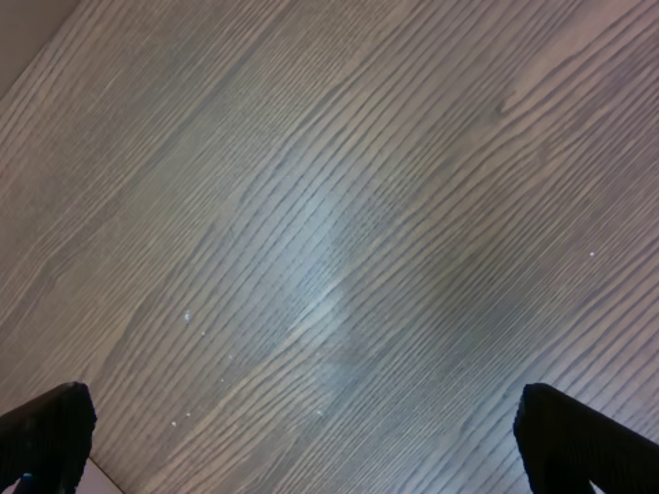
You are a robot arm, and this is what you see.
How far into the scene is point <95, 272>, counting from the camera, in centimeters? About 42.3cm
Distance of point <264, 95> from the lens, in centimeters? About 40.8cm
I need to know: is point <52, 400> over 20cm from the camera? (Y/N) N
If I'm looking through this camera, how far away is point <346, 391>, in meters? About 0.403m
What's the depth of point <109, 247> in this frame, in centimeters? About 42.1cm
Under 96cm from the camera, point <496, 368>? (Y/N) Y
